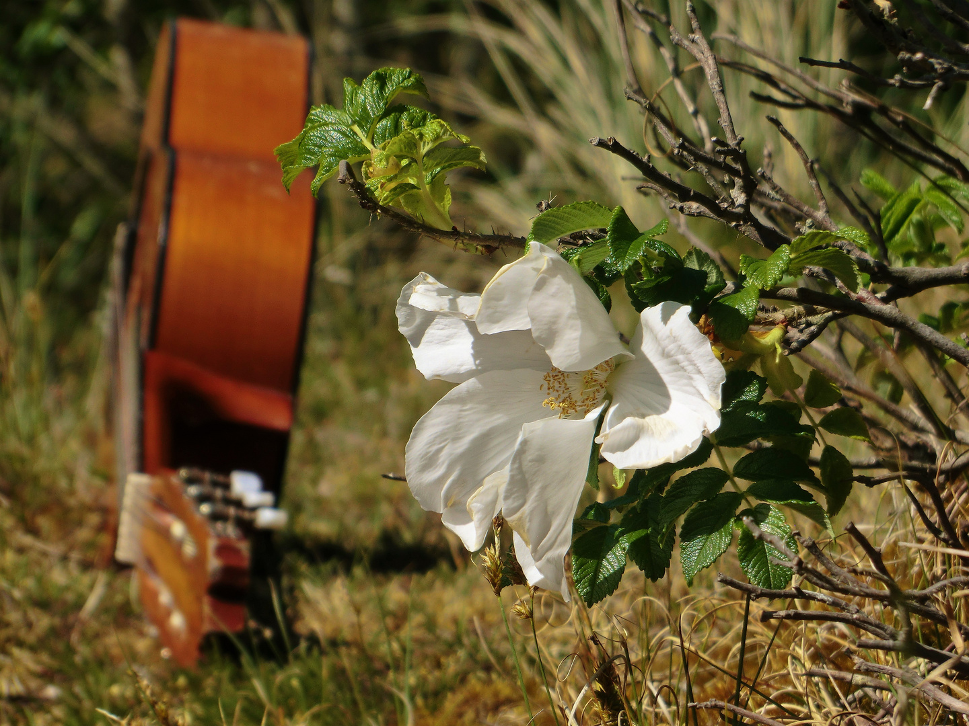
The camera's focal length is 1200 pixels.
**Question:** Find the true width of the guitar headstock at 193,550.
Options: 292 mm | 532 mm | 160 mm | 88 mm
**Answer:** 88 mm

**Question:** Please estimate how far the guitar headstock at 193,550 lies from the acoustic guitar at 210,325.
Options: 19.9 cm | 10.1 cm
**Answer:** 19.9 cm

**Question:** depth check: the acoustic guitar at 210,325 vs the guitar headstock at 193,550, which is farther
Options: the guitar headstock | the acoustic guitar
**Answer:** the acoustic guitar

